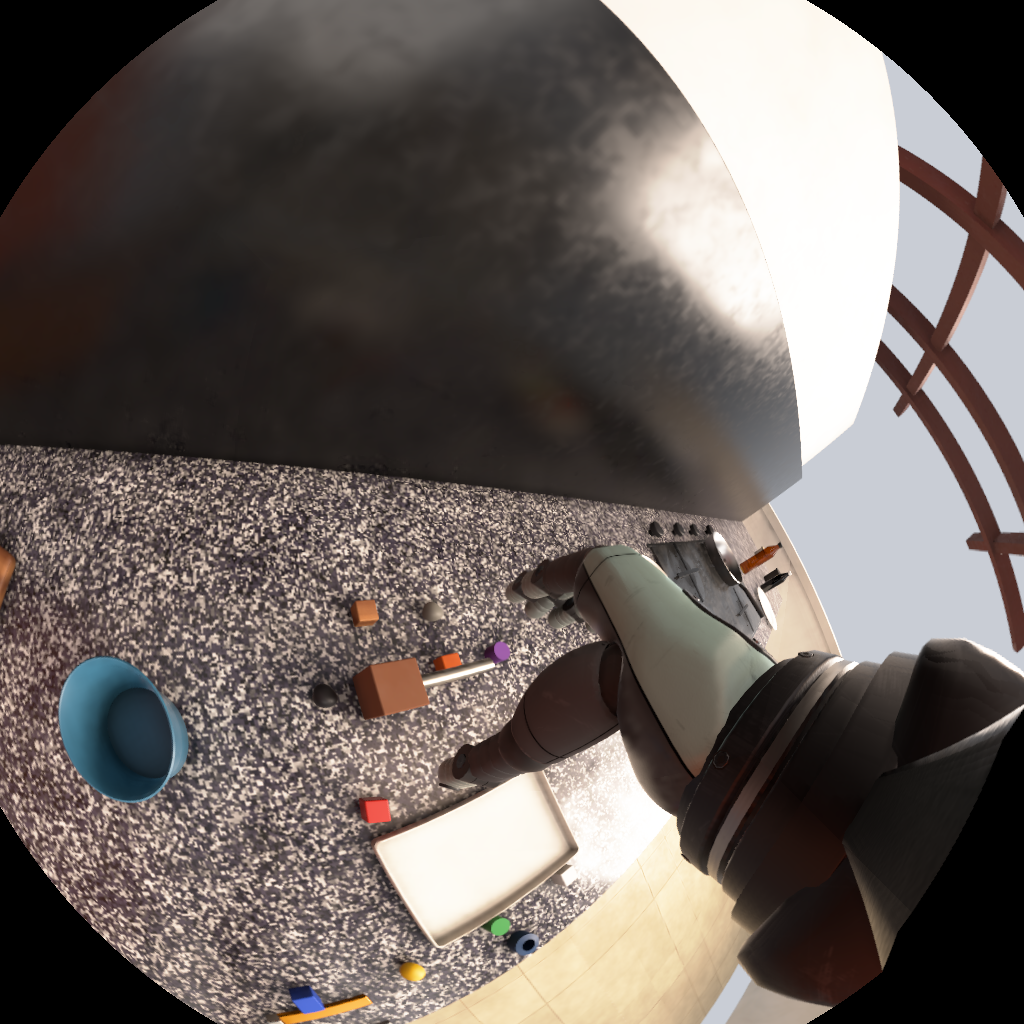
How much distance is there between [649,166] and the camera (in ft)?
0.72

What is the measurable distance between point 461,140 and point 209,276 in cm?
24.3

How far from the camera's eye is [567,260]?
31.5 centimetres

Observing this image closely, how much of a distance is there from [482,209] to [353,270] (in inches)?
5.10

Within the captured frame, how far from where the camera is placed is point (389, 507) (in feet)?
1.65

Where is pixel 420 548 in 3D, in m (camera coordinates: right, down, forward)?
(-0.131, 0.052, 0.499)

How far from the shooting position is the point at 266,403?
1.076 ft

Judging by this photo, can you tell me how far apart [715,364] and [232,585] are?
0.82m

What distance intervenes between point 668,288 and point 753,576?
79.87 inches

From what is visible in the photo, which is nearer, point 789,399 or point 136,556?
point 136,556

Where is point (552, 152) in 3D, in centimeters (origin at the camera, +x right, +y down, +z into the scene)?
(3.6, -31.9, 19.9)

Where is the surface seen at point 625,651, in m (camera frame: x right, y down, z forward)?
(0.030, 0.037, 0.085)

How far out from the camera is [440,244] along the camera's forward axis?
0.26m

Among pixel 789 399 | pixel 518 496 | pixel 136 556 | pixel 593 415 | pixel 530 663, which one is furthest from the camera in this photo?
pixel 789 399

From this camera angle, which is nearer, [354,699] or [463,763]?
[463,763]

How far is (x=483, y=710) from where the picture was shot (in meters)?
0.41

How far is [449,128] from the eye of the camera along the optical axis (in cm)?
16.0

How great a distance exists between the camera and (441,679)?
0.34 metres

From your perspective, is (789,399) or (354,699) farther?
(789,399)

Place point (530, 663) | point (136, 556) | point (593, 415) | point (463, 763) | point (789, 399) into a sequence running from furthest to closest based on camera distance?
1. point (789, 399)
2. point (593, 415)
3. point (530, 663)
4. point (136, 556)
5. point (463, 763)

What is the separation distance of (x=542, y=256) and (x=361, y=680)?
1.550 feet

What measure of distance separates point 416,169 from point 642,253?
0.888 ft

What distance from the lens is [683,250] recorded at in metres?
0.33
